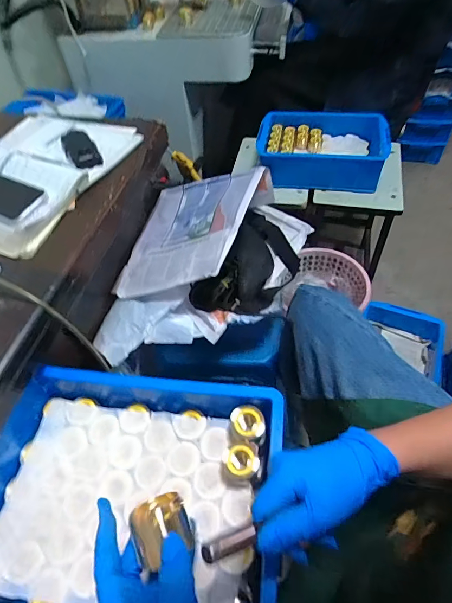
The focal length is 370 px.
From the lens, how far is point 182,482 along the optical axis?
1.439 ft

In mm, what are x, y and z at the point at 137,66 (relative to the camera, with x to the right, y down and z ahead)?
(-273, -727, 1142)

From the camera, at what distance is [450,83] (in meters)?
1.378

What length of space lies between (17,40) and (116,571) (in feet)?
4.972

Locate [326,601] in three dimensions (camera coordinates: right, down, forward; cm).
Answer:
(11.2, 33.3, 41.0)

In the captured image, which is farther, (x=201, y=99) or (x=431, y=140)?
(x=431, y=140)

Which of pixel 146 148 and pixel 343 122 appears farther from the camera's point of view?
pixel 343 122

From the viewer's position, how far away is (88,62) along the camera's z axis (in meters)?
1.146

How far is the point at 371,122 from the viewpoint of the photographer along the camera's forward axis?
104.3 centimetres

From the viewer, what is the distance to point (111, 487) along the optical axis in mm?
444

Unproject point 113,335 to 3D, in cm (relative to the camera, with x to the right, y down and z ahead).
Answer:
(-20.5, 6.2, 67.2)

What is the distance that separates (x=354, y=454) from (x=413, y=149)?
69.60 inches

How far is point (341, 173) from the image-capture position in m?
0.991

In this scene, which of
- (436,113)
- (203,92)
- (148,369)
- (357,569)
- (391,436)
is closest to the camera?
(391,436)

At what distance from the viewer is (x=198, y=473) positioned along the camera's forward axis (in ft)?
1.452

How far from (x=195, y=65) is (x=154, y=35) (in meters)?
0.132

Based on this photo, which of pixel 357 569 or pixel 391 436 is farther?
pixel 357 569

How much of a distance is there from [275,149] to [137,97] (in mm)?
546

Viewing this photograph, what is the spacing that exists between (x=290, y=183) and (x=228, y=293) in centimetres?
51.7

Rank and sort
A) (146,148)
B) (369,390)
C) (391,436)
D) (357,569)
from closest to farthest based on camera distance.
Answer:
1. (391,436)
2. (357,569)
3. (369,390)
4. (146,148)

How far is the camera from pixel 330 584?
0.421 meters

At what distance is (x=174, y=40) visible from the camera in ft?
3.319

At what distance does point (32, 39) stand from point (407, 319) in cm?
151.0
